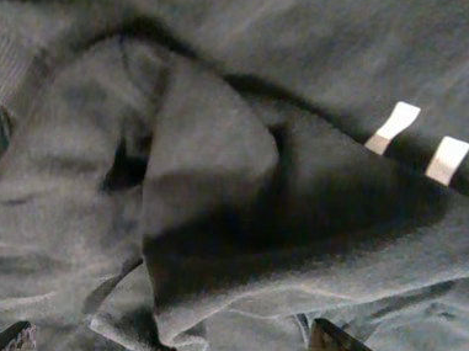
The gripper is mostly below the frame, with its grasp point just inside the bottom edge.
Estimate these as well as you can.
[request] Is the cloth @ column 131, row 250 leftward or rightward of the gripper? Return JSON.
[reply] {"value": "left"}
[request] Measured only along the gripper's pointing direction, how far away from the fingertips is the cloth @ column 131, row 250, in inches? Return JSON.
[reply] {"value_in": 1.9}
